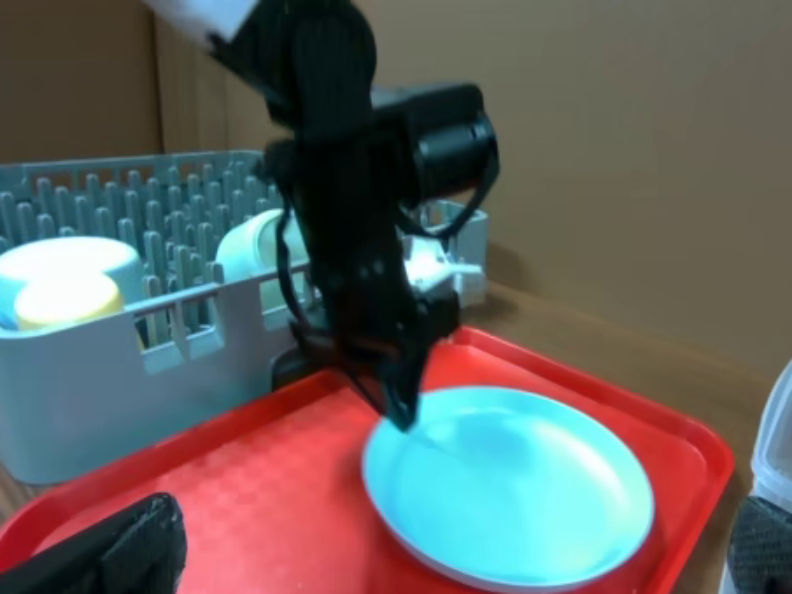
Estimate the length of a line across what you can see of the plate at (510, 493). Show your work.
Actual size ≈ 18.3 cm
Edge pixels: (366, 444), (646, 537)
Size in the image = √((646 - 366)² + (537 - 444)²) = 295 px
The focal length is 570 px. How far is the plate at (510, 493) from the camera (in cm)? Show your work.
Depth = focal length × actual size / size in the image = 570 × 18.3 / 295 = 35.4 cm
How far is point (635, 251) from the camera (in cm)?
62.5
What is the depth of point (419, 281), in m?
0.405
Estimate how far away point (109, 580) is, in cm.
7.5
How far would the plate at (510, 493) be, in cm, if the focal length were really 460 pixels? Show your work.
Depth = focal length × actual size / size in the image = 460 × 18.3 / 295 = 28.5 cm
